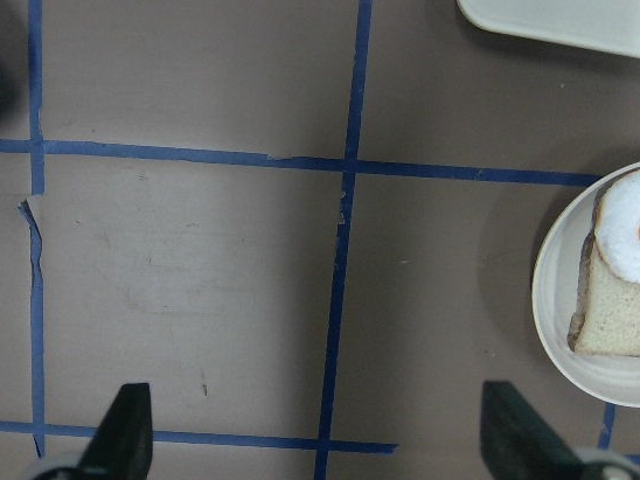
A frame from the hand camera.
Determine whether the plate @ x=610, y=377 is positioned to the right of the gripper in the frame. True or false?
true
Operator question: is the bread @ x=605, y=322 on the right of the gripper? True or false?
true
distance from camera to the bread @ x=605, y=322 in cm?
42.2
Depth estimate for the plate @ x=610, y=377, please. (Unit: cm)
43.7
